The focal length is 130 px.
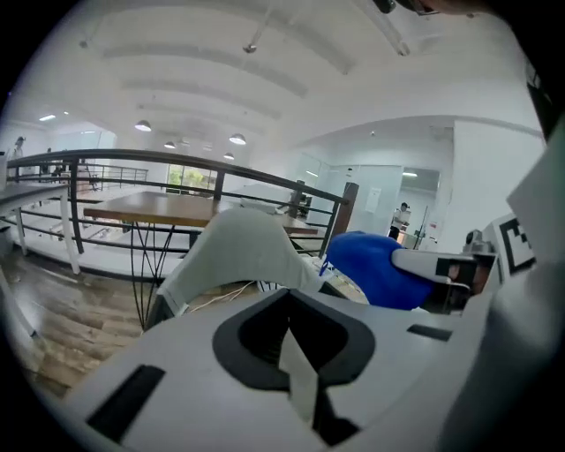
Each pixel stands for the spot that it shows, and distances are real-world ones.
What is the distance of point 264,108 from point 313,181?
2.935 metres

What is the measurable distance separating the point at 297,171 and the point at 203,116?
13.516 feet

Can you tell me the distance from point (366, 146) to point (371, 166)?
1.875ft

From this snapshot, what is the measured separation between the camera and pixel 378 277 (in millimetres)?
160

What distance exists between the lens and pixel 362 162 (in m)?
3.319

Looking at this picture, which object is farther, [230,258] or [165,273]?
[165,273]

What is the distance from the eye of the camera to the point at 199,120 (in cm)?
378.5

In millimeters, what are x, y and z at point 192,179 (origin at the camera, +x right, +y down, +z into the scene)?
(-4102, -1998, 5071)

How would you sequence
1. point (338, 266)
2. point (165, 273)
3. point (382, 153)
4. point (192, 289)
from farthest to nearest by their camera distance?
point (382, 153), point (165, 273), point (192, 289), point (338, 266)

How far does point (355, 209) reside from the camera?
141.14 inches

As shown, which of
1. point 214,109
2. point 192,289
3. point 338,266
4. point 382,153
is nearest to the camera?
point 338,266

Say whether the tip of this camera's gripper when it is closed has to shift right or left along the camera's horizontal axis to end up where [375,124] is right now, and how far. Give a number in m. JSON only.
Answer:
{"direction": "right", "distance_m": 1.243}

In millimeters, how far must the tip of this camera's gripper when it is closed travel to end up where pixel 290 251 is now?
406

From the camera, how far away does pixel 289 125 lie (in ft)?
10.712

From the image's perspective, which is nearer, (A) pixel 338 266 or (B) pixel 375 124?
(A) pixel 338 266

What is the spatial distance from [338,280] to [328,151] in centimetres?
402.7

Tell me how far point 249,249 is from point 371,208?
12.104 feet

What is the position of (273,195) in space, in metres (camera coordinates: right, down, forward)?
(-0.235, -0.615, 2.775)

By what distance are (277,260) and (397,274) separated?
0.414 m

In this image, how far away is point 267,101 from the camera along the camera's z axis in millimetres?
3088

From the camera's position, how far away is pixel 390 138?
8.004ft

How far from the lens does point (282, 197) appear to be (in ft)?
9.527

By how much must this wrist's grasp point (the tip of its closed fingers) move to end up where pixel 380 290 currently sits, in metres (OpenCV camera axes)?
(0.130, 0.041, 0.045)

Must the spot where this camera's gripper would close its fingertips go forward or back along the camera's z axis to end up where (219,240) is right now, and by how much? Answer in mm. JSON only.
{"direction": "forward", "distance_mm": 290}

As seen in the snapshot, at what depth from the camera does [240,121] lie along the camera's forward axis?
4.072m

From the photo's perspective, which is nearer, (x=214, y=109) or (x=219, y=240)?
(x=219, y=240)

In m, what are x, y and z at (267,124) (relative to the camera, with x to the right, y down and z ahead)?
(-0.632, -3.683, 4.179)
